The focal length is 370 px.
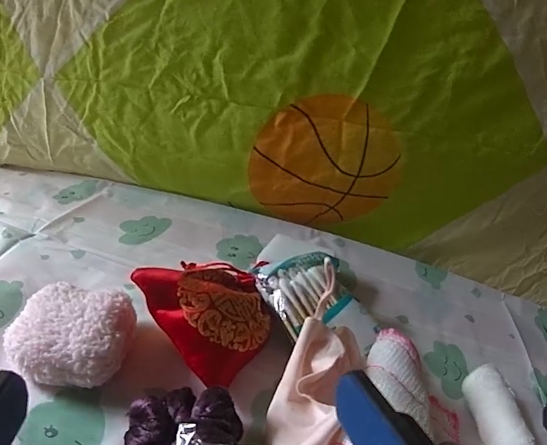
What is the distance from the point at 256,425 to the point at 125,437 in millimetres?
72

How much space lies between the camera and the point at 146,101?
34.9cm

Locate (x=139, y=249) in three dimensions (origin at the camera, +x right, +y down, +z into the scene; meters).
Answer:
(-0.118, 0.023, 0.313)

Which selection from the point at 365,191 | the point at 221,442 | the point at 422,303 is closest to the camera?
the point at 221,442

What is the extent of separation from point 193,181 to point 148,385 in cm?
25.0

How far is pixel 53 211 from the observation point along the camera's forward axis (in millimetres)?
343

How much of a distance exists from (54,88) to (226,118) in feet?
0.670

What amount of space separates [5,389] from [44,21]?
406mm

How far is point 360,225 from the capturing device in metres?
0.395

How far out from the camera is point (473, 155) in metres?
0.328

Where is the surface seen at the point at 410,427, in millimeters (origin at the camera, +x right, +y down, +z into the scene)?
(37, 48, 79)

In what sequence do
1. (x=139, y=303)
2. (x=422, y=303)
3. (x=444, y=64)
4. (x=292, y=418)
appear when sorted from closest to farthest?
(x=292, y=418)
(x=139, y=303)
(x=444, y=64)
(x=422, y=303)

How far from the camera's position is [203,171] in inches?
15.08

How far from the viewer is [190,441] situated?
12.7cm

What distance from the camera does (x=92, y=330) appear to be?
0.552 ft

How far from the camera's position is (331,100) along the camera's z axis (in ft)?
1.066

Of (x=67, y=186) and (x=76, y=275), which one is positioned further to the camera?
(x=67, y=186)

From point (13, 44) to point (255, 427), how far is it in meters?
0.465

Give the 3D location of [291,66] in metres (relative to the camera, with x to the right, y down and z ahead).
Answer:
(0.022, -0.139, 0.315)

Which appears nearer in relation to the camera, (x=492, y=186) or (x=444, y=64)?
(x=444, y=64)

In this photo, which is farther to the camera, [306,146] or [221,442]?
[306,146]

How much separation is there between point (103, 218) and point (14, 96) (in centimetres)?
21.1

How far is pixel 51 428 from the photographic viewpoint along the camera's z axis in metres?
0.140
